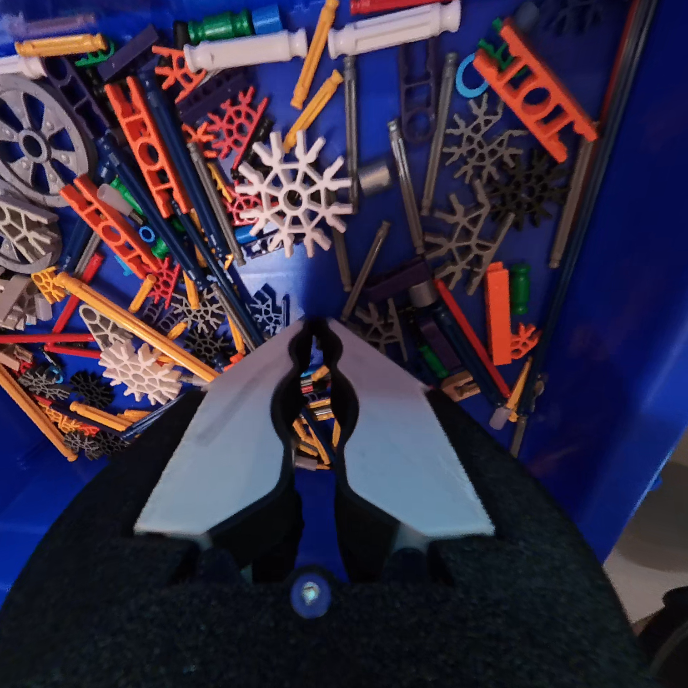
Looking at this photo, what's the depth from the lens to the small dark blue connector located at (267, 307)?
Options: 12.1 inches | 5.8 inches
5.8 inches
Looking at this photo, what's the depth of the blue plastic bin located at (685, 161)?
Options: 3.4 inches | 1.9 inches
3.4 inches
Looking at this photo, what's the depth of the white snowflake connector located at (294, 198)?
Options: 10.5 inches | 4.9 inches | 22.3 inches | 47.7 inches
4.9 inches
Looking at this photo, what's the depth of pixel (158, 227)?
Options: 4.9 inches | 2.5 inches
4.9 inches
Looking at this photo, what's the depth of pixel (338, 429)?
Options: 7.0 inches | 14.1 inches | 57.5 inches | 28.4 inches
7.0 inches
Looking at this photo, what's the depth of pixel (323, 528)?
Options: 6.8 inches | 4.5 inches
6.8 inches
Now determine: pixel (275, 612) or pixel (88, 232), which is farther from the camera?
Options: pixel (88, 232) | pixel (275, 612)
pixel (88, 232)
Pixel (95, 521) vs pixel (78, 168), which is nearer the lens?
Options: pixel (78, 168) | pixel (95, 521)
pixel (95, 521)
